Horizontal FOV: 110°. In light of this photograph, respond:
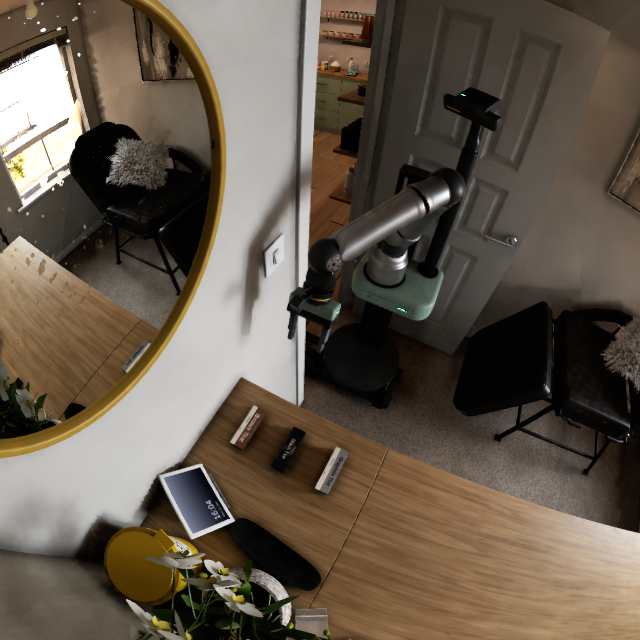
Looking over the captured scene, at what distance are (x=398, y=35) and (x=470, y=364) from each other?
1.708 meters

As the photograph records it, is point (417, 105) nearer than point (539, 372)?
Yes

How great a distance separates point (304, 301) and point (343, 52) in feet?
15.559

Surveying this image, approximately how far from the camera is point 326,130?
423.2 cm

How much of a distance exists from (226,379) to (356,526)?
1.634ft

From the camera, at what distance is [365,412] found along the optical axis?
71.73 inches

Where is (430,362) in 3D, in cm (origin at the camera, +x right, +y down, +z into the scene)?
(70.8, 27.2, 204.3)

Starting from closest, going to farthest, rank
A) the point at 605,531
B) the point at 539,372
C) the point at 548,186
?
1. the point at 605,531
2. the point at 548,186
3. the point at 539,372

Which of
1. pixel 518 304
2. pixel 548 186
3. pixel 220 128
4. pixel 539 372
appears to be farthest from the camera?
pixel 518 304

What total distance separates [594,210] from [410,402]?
1.471 m

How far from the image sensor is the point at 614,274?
1.303 meters

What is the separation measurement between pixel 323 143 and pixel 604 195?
3.615 m

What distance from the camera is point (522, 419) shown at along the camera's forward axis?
1.805 m

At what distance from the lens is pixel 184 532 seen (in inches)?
25.39

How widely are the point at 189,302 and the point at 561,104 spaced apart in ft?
4.456

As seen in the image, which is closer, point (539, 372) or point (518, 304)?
point (539, 372)

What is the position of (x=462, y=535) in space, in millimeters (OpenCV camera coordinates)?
(361, 546, 667)

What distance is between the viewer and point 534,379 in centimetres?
127.7

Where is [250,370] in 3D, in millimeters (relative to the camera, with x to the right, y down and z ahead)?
(-208, 151, 976)

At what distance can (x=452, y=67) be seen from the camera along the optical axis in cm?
92.0

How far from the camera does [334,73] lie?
351.0 cm

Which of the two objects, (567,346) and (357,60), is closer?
(567,346)

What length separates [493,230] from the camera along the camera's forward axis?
52.74 inches
